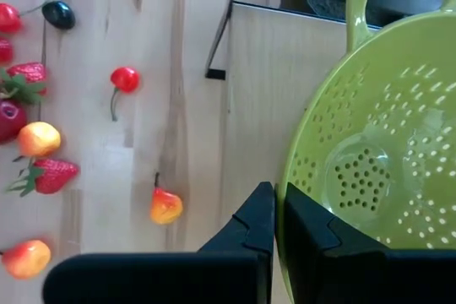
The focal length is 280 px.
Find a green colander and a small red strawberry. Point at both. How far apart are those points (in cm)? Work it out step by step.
Green colander: pixel (407, 160), depth ≈ 16.3 cm
Small red strawberry: pixel (52, 172), depth ≈ 24.4 cm
Offset in the image plane ≈ 27.2 cm
Depth offset = 24.4 - 16.3 = 8.1 cm
Straight-line distance = sqrt(offset in the image plane^2 + depth offset^2) = sqrt(27.2^2 + 8.1^2) = 28.4 cm
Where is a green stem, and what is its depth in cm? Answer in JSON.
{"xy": [116, 89], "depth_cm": 27.7}
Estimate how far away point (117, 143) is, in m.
0.280
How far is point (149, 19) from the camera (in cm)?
29.0
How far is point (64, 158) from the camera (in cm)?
26.8
